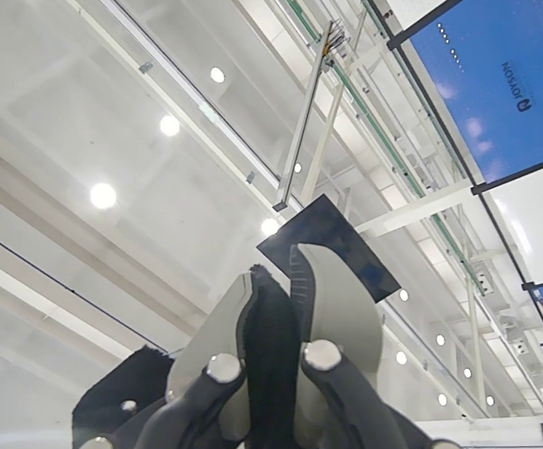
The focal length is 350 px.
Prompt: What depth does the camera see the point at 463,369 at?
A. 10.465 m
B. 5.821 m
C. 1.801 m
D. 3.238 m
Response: B.

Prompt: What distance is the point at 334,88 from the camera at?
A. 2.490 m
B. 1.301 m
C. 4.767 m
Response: C.

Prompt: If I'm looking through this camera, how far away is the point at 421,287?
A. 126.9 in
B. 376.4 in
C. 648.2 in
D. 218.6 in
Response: D.

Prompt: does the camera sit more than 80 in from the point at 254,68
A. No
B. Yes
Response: B.

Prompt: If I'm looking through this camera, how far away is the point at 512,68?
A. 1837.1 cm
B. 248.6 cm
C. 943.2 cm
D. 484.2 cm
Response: B.

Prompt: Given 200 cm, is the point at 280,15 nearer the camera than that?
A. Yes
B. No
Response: B.

